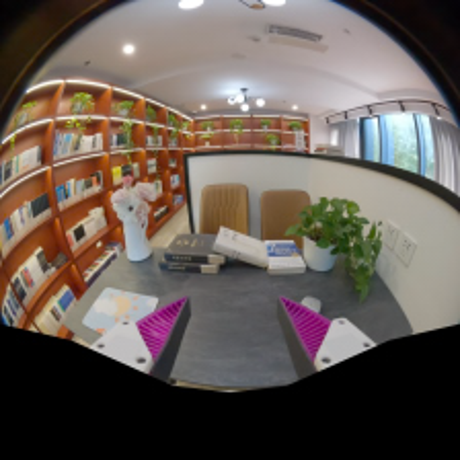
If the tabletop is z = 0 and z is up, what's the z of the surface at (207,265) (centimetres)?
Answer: 3.1
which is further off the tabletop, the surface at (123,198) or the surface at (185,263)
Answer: surface at (123,198)
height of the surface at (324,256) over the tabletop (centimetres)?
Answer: 7.8
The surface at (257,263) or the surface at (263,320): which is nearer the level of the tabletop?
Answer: surface at (263,320)
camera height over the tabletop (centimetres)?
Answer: 41.3
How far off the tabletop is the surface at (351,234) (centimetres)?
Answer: 18.9
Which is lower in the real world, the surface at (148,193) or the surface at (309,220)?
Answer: surface at (309,220)
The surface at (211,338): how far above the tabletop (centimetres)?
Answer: 0.0
